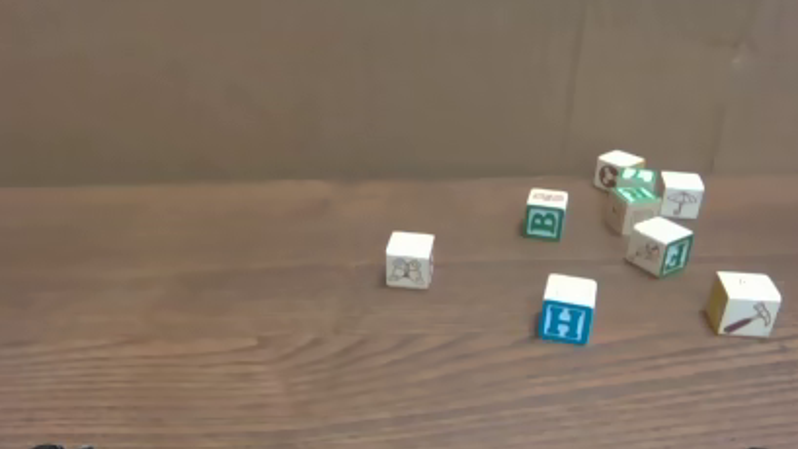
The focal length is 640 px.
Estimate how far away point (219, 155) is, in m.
0.652
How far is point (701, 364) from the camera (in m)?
0.375
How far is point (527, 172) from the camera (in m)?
0.639
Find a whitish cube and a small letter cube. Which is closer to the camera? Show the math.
Whitish cube: at (410, 246), depth ~ 44.4 cm
Small letter cube: at (744, 305), depth ~ 38.6 cm
Depths: 38.6 < 44.4
Closer to the camera: small letter cube
